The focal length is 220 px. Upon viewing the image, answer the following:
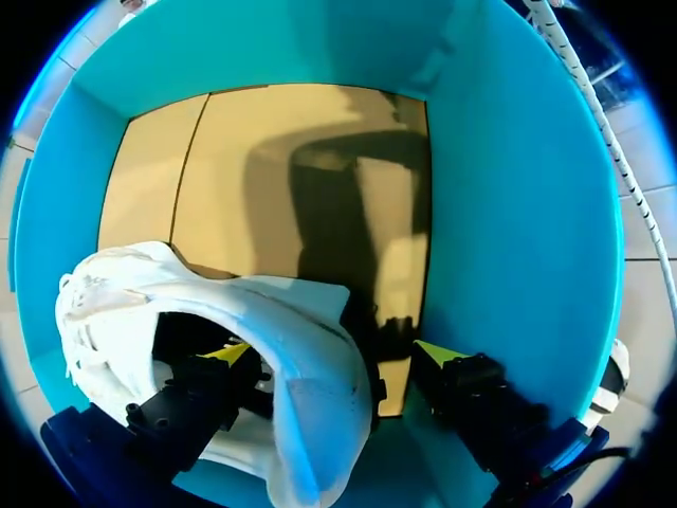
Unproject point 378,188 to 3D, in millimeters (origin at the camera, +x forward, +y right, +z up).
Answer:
(156, 30, 51)

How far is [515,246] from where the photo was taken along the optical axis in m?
0.069

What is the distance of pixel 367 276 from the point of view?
0.154 m

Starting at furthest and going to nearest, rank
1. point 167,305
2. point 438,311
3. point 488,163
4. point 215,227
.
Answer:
point 215,227 > point 438,311 > point 488,163 > point 167,305

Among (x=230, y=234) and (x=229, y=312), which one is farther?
(x=230, y=234)

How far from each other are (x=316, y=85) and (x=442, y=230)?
16.6 centimetres

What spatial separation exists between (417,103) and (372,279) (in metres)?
0.165

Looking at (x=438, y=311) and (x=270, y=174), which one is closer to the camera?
(x=438, y=311)

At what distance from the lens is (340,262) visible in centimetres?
15.4

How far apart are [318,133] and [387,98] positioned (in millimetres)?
74

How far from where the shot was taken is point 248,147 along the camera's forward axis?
155 millimetres

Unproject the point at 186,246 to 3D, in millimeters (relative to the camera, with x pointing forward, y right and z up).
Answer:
(152, -122, 11)

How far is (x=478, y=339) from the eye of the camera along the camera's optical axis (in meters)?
0.087

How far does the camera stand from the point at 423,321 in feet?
0.497

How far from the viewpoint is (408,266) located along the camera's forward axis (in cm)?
15.5

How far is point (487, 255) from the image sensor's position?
0.089m

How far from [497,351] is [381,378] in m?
0.104
